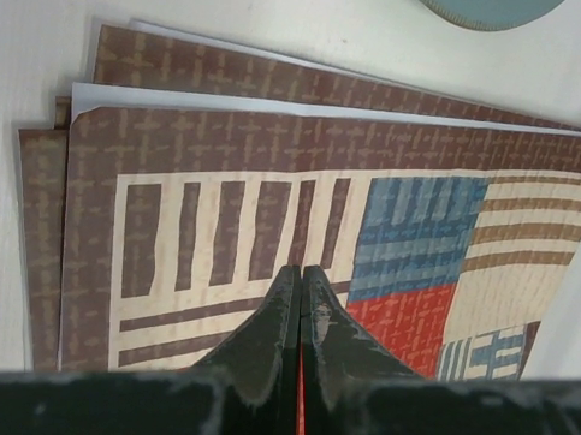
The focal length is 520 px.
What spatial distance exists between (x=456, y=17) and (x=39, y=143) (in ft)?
0.655

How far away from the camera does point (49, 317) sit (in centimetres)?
22.5

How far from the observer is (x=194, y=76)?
0.706 feet

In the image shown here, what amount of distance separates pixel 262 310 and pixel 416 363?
12.27 inches

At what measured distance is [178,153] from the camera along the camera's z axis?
8.84 inches

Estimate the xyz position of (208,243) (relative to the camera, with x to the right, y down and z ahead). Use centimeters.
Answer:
(-3.9, 1.2, 25.1)

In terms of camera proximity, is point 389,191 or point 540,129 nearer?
point 389,191

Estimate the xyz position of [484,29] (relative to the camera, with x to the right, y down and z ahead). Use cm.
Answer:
(10.3, -10.0, 27.1)

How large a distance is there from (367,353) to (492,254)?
1.113 feet

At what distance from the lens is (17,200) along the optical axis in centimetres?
20.1

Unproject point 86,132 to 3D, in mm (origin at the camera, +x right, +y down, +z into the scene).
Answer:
(-78, -32, 199)

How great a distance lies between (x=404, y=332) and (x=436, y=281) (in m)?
0.042

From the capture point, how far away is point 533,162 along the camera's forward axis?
370 mm

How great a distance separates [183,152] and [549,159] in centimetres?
28.5

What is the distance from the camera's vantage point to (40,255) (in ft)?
0.696

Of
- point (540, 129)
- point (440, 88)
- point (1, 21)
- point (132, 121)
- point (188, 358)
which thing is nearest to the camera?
point (1, 21)

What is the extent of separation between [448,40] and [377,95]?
5.8cm

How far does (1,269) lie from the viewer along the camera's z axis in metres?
0.208

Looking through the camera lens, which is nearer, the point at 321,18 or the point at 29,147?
the point at 29,147

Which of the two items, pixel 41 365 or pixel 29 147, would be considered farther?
pixel 41 365

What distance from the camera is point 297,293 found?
0.382 ft

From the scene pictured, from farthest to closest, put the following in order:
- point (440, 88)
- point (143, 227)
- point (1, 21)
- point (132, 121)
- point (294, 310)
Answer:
point (440, 88)
point (143, 227)
point (132, 121)
point (1, 21)
point (294, 310)

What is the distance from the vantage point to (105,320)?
9.37 inches
